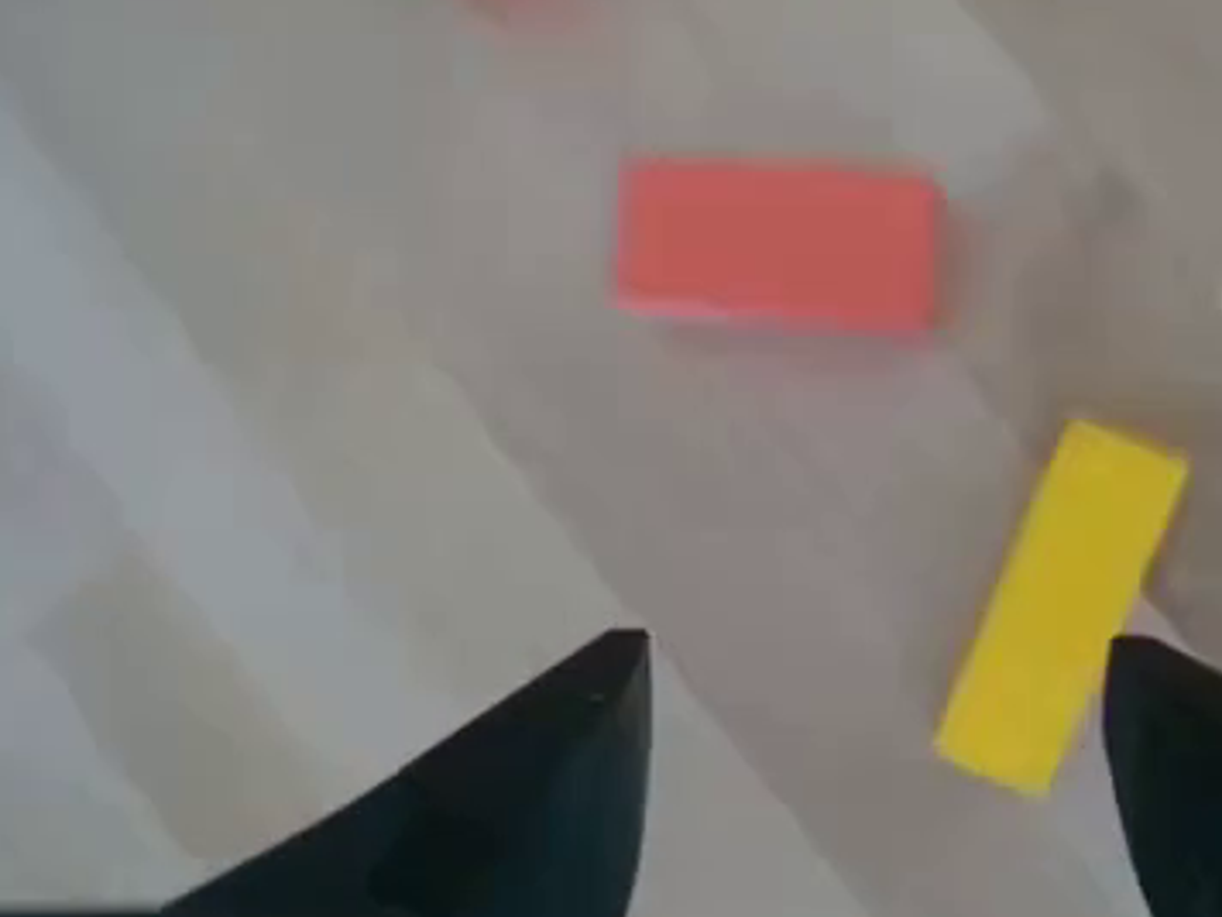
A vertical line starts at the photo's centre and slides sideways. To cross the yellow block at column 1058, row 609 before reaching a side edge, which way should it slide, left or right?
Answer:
right
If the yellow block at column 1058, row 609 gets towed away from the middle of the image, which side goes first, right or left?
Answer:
right
